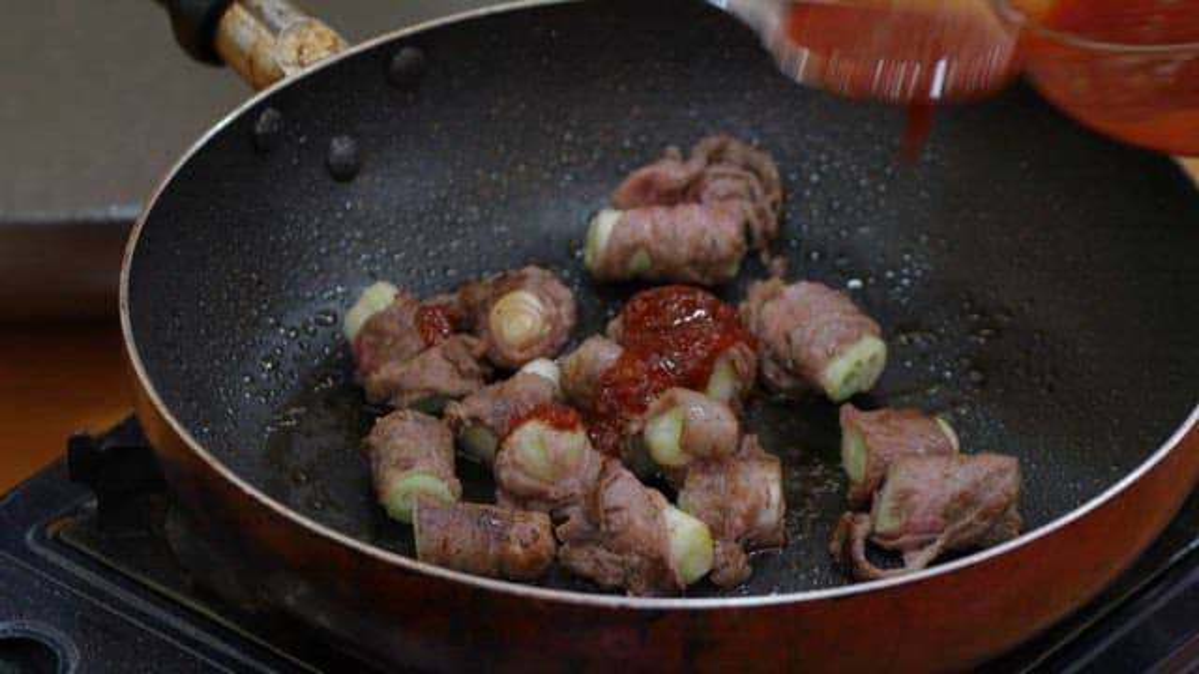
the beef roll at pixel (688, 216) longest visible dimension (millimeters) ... 57
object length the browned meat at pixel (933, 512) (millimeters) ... 47
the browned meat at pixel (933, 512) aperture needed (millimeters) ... 23
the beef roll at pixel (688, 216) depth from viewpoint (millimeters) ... 648
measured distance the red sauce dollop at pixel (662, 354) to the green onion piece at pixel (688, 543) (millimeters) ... 70
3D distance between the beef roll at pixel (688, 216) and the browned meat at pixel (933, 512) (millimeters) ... 123
